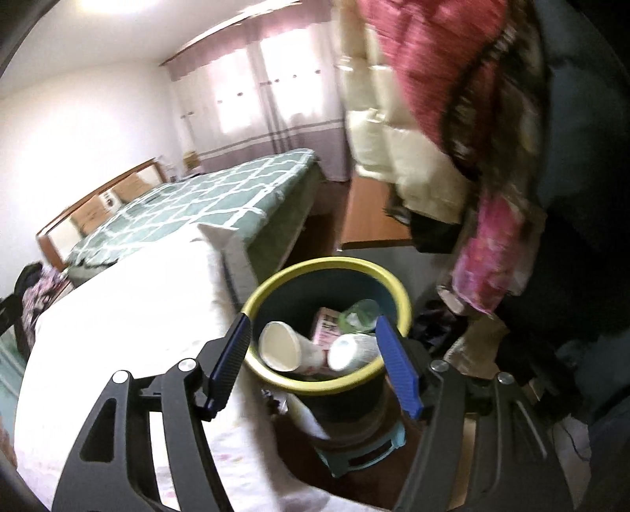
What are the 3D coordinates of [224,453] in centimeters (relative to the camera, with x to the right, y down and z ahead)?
(-7.2, 16.1, 14.0)

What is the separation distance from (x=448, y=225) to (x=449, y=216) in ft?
0.41

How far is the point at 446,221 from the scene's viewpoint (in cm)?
29.2

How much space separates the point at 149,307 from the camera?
1.059 feet

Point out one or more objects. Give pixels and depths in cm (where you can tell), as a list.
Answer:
- white wrapped roll [350,350]: 32.6 cm
- clear green-capped plastic jar [360,315]
- pink packet [327,329]: 39.8 cm
- white paper cup [279,350]: 30.9 cm

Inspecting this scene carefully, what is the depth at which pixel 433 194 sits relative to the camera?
0.878 feet

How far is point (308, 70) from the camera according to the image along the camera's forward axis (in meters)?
2.25

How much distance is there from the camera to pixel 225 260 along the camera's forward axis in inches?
23.31

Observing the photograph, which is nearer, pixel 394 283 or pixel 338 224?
pixel 394 283

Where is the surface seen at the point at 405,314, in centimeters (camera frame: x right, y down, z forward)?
(11.5, 7.1, 27.7)

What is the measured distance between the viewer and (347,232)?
0.73 m

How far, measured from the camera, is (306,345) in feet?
1.06

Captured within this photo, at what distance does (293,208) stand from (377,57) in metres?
1.31

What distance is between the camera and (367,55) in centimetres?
25.7

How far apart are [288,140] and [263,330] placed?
2.93 meters

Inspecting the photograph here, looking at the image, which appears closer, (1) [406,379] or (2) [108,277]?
(1) [406,379]

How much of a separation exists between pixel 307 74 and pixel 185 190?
6.354 ft

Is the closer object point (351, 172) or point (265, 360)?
point (265, 360)
